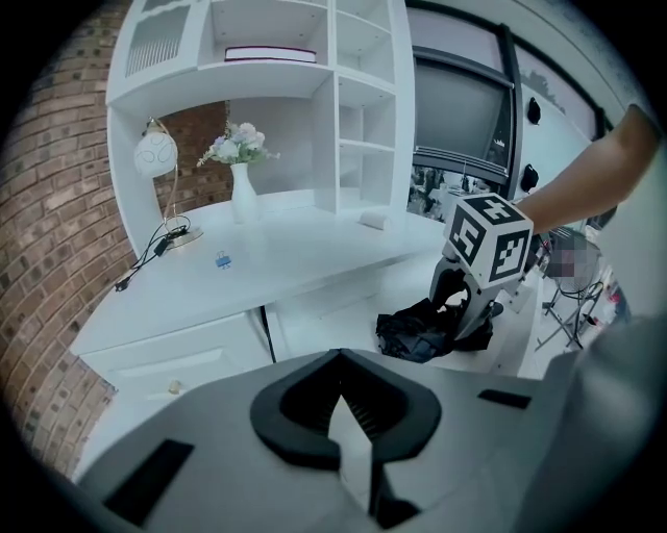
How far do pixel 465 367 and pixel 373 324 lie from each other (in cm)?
18.7

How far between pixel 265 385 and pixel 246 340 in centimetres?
17.2

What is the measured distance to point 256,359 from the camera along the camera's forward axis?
21.8cm

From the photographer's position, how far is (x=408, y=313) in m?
0.231

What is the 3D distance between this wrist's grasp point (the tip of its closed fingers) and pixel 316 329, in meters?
0.197

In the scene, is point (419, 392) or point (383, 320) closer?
point (419, 392)

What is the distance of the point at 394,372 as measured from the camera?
71 mm

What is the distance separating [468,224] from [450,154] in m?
1.207

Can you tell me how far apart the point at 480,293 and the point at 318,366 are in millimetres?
203

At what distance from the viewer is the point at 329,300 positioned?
0.993 feet

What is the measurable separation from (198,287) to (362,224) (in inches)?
15.83

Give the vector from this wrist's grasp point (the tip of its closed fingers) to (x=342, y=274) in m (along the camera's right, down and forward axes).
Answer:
(0.001, -0.047, 0.114)

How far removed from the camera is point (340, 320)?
0.310m

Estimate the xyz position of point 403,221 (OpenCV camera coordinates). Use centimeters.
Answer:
(21.9, -15.8, 47.4)

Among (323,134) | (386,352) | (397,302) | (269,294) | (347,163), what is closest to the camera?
(269,294)

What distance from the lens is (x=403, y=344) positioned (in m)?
0.189

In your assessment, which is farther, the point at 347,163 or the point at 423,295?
the point at 347,163

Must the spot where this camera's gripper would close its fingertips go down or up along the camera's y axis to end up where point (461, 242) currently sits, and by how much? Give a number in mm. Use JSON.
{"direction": "up", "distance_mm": 84}

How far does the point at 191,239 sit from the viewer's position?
38.5 centimetres

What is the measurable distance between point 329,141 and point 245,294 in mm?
548

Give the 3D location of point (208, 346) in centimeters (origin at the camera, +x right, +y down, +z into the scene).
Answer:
(-17.7, 10.7, 17.1)

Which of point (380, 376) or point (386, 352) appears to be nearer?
point (380, 376)

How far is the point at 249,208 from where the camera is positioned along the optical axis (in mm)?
483

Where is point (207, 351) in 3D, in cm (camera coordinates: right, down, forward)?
(-18.4, 11.7, 17.3)

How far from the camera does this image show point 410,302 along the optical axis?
343 mm

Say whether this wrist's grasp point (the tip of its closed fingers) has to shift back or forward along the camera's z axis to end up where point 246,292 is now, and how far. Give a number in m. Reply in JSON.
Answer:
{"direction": "forward", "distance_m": 0.078}

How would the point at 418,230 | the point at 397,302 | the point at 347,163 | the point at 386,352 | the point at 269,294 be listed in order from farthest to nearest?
the point at 347,163, the point at 418,230, the point at 397,302, the point at 386,352, the point at 269,294
